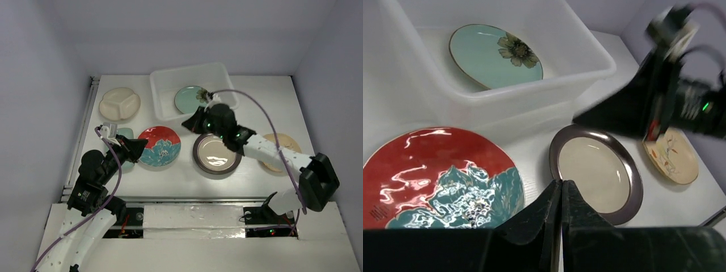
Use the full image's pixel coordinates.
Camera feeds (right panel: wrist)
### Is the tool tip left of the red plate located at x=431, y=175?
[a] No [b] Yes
[a] No

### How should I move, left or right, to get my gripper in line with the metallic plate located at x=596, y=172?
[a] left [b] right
[b] right

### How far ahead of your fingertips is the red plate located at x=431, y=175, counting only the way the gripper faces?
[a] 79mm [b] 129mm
[b] 129mm

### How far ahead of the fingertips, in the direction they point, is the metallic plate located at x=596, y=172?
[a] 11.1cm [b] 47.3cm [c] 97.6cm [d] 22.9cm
[d] 22.9cm

